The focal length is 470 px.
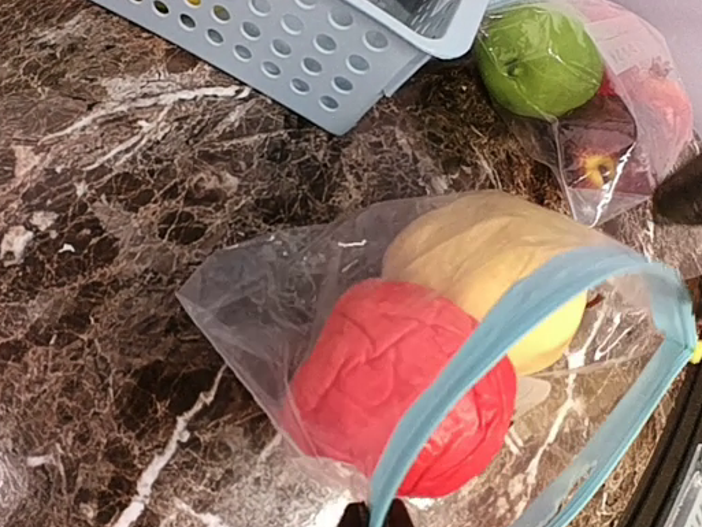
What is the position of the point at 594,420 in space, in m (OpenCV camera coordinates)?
(0.148, 0.096, 0.249)

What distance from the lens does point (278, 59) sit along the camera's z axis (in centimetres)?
18.3

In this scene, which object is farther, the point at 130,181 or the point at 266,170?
the point at 266,170

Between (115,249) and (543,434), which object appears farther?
(543,434)

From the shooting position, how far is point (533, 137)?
26.0 cm

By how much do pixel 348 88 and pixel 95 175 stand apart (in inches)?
4.35

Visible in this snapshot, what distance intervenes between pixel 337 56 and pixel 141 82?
9.2 centimetres

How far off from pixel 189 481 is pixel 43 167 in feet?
0.45

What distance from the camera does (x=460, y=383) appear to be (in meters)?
0.09

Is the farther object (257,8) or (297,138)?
(297,138)

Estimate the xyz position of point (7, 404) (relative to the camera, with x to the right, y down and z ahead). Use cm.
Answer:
(-12.7, 5.1, 13.6)

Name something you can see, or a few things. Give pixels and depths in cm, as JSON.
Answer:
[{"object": "green apple", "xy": [538, 60], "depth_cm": 22.7}]

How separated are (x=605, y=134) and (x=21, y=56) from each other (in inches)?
11.91

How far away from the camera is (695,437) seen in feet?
0.98

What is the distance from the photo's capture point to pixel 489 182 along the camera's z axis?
25.9 centimetres

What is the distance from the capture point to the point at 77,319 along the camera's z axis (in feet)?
0.51

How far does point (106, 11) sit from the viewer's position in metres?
0.19

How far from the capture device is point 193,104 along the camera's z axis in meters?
0.20
